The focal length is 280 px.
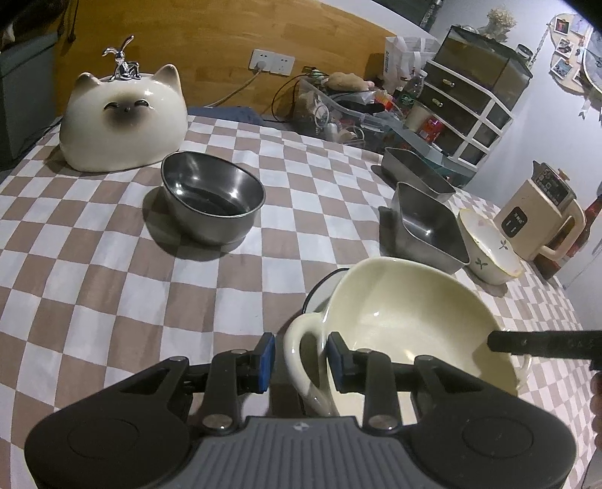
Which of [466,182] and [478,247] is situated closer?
[478,247]

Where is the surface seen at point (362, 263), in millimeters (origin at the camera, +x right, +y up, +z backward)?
(44, 9, -196)

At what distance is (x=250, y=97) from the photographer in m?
0.949

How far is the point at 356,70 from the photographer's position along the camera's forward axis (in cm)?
96.1

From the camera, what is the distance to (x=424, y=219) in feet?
1.286

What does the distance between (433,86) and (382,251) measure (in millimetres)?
868

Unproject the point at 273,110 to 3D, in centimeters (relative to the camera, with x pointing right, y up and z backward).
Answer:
(-10.9, 69.1, -102.3)

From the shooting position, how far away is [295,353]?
13.2cm

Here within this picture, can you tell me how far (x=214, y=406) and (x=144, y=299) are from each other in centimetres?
15.9

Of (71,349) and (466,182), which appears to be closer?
(71,349)

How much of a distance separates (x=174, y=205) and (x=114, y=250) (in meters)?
0.067

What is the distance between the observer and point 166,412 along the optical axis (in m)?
0.060

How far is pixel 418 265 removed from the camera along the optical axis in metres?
0.217

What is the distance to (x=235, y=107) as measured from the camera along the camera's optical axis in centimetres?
89.5

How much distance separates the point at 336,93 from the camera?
2.850 ft

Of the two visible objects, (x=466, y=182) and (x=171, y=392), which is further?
(x=466, y=182)

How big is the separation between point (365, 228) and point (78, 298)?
0.317 m

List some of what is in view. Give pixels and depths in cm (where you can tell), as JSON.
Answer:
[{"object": "round steel bowl", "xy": [215, 203], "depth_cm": 27.3}, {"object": "beige kettle", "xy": [542, 218]}, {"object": "cream two-handled bowl", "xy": [410, 324], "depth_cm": 22.4}, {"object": "cluttered box", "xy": [376, 109], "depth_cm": 87.2}, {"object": "white dark-rimmed plate", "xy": [320, 290], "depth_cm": 19.9}, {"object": "flowered bowl", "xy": [489, 248]}]
